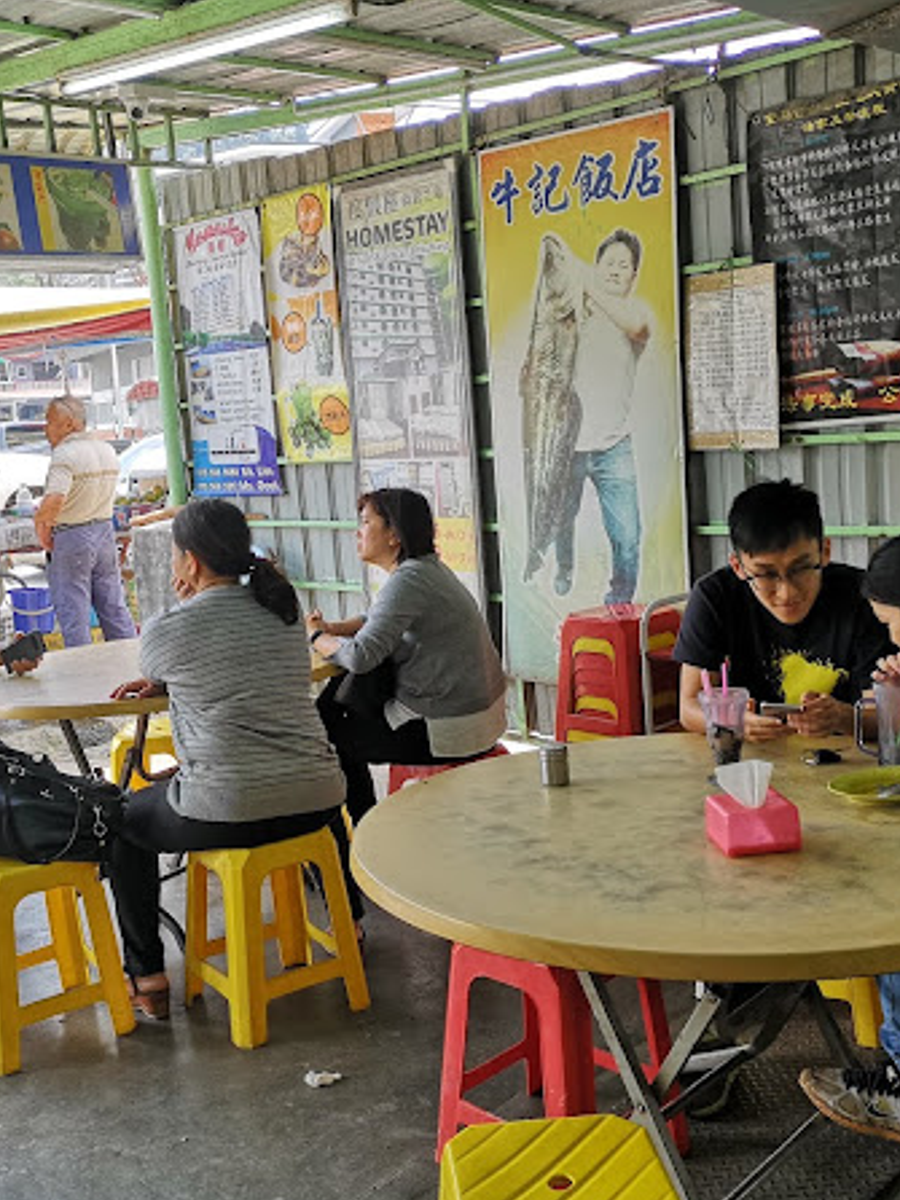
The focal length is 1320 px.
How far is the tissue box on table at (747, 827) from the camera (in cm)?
211.5
